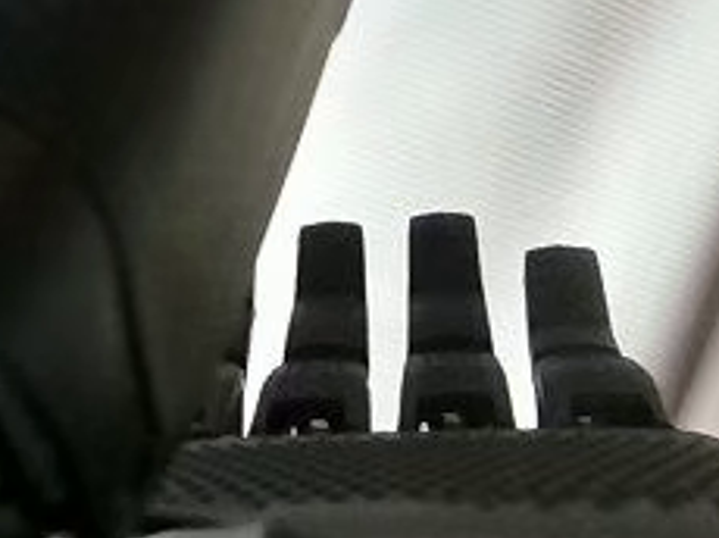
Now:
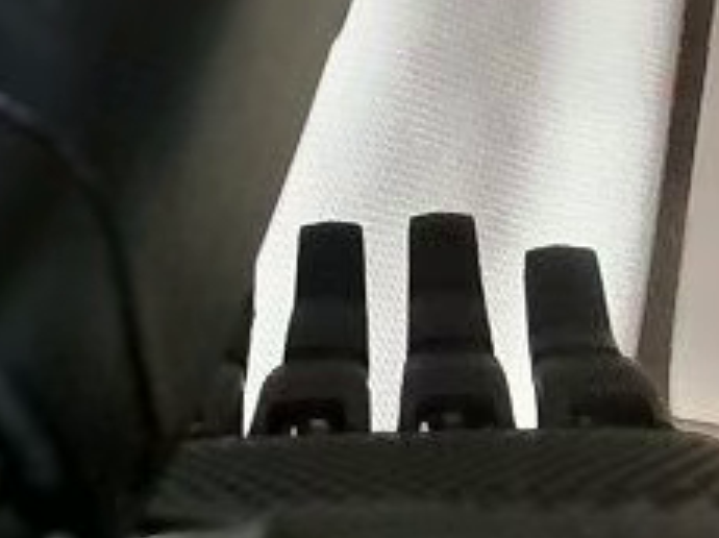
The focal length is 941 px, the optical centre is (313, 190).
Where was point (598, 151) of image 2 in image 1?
out of view
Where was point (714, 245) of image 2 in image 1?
out of view
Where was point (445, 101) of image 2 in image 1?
out of view
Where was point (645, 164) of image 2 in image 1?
out of view
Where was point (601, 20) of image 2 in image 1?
out of view
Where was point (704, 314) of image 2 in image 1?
out of view
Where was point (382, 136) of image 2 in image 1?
out of view
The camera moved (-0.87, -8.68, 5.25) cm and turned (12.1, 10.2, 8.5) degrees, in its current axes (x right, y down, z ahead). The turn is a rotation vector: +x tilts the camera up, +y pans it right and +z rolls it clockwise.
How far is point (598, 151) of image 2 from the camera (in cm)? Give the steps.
In image 1: out of view, so can't triangulate
Depth ≈ 37.3 cm
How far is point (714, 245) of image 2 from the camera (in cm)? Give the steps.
In image 1: out of view, so can't triangulate
Depth ≈ 39.1 cm
